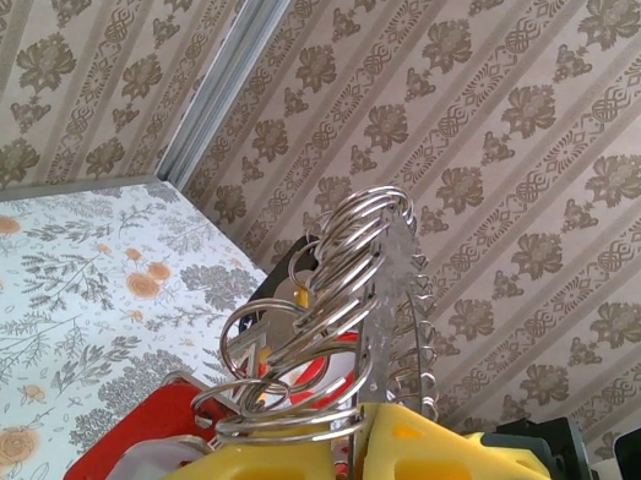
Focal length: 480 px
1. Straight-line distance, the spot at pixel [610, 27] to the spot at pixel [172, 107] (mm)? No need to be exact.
614 millimeters
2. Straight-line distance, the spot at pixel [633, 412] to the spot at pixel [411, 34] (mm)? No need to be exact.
612 millimeters
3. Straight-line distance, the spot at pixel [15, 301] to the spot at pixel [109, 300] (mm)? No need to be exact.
93 millimeters
